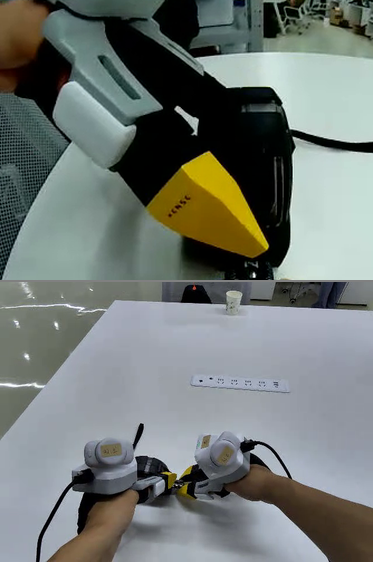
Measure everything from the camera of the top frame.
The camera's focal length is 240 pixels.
depth at the spot at pixel (180,173): 7.7 cm
depth reading for the spot at pixel (281,274): 11.8 cm
distance from camera to the spot at pixel (298,7): 340.7 cm
farther of the spot at pixel (208,35) and the spot at pixel (71,53): The spot at pixel (208,35)
the spot at pixel (242,223) depth estimate: 8.0 cm
direct distance the spot at pixel (71,53)–the spot at pixel (298,105): 26.3 cm
the spot at pixel (298,105) depth (from camera): 26.7 cm
